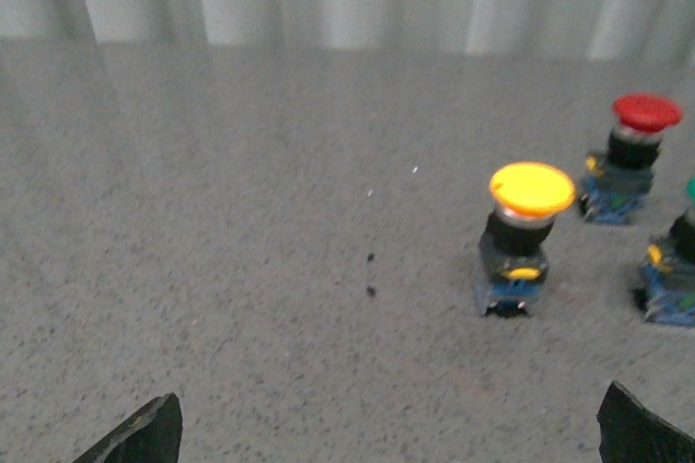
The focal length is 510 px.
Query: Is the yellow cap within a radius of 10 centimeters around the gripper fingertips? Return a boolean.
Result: False
